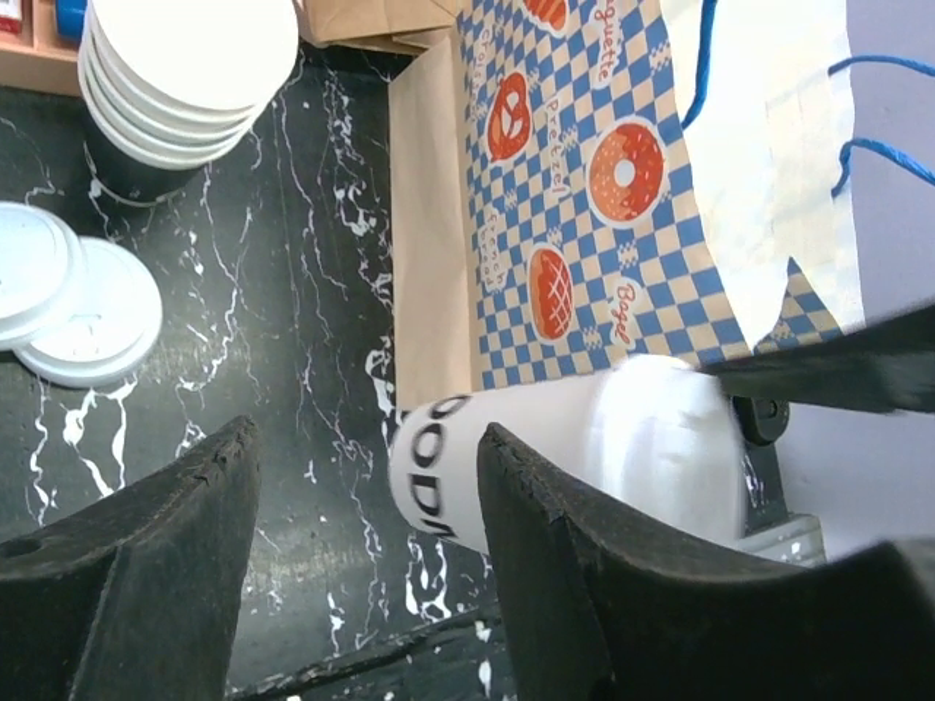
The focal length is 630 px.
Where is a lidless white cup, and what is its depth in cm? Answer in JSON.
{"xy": [631, 424], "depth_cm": 19.7}
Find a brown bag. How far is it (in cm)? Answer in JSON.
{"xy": [390, 32], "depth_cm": 47.5}
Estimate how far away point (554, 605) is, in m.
0.084
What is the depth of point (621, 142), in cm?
30.2
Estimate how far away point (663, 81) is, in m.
0.280
